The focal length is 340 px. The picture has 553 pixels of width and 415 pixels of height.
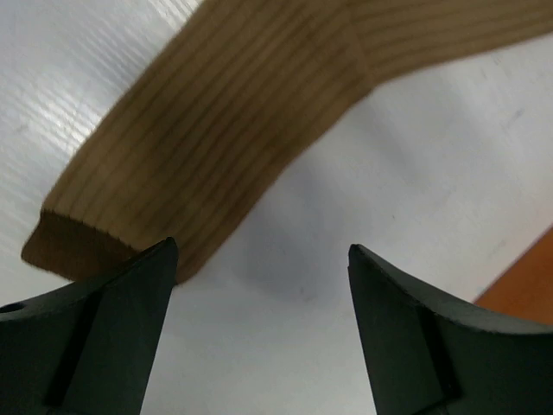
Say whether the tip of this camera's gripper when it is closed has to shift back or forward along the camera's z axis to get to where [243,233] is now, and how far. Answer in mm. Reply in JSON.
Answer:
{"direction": "forward", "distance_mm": 31}

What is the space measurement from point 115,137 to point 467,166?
18.7 cm

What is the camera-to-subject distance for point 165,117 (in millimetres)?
147

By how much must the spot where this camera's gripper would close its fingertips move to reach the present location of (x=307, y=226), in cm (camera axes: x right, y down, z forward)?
(2.3, -0.8, 3.8)

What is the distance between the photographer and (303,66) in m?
0.151

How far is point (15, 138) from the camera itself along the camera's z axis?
0.463 feet

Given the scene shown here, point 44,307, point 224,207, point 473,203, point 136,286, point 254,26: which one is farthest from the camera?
point 473,203

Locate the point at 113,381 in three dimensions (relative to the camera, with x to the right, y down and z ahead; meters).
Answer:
(-0.045, 0.048, 0.093)

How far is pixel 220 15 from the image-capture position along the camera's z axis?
0.137 metres

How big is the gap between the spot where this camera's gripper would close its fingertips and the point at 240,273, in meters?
0.046

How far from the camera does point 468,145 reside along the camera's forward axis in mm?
189

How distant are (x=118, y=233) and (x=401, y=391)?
13.5 centimetres

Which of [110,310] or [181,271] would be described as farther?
[181,271]

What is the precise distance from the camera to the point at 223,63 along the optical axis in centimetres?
14.4

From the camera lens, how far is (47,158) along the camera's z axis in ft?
0.481

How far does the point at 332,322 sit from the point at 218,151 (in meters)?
0.132

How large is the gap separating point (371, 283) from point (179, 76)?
0.373 feet

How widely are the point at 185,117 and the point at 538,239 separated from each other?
24.2 cm

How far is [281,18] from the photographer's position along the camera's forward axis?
142 millimetres

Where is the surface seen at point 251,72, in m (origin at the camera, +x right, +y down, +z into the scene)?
(-0.010, -0.060, 0.148)

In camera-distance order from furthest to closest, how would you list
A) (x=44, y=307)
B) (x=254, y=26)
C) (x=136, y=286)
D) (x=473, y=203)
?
1. (x=473, y=203)
2. (x=254, y=26)
3. (x=136, y=286)
4. (x=44, y=307)

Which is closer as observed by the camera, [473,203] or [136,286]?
[136,286]

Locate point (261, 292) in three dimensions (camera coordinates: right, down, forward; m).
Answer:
(-0.008, 0.048, 0.197)

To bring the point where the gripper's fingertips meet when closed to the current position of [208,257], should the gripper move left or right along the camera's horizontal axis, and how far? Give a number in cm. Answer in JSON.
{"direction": "left", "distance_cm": 2.9}

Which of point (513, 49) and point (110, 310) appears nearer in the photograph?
point (110, 310)

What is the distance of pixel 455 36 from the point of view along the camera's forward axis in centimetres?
15.7

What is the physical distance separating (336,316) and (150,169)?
14.4 cm
